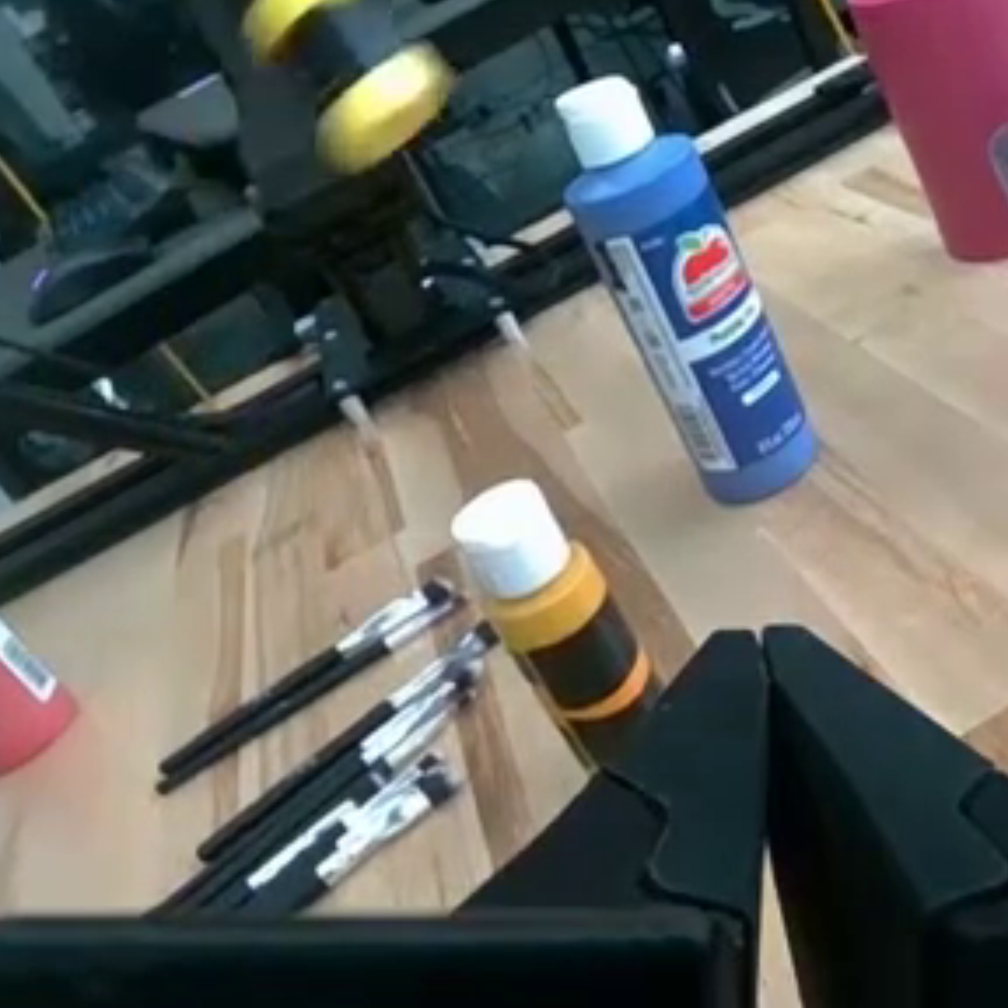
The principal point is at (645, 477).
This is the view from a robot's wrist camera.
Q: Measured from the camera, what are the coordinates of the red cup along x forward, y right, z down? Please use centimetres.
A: (46.1, 11.1, -19.3)
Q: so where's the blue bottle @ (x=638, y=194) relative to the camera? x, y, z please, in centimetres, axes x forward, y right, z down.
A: (38.5, -1.1, -9.6)
